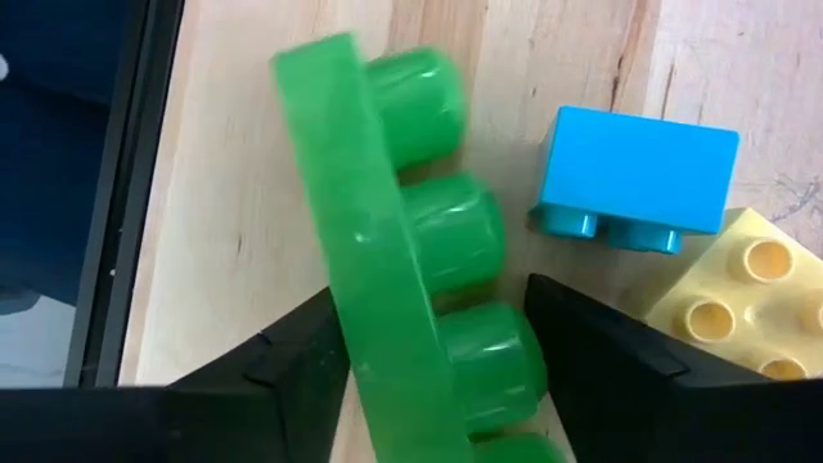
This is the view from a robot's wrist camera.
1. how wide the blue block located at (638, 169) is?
0.031 m
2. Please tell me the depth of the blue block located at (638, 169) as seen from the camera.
0.075 m
